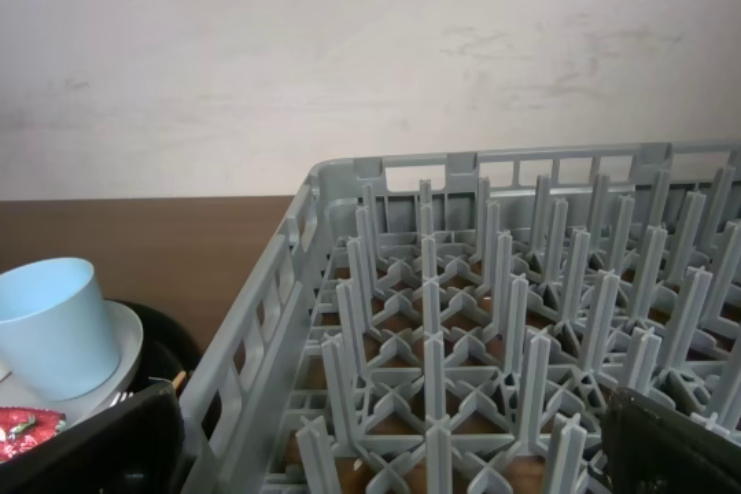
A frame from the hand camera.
The round tray located at [8, 393] reaches the light blue cup located at [55, 320] after moving, by the camera's directions, 7.5 centimeters to the right, 6.4 centimeters up and 5.1 centimeters back.
Sliding the small red snack wrapper over to the light blue cup would move it in the image in this vertical direction: up.
Answer: to be horizontally centred in the photo, the small red snack wrapper moves right.
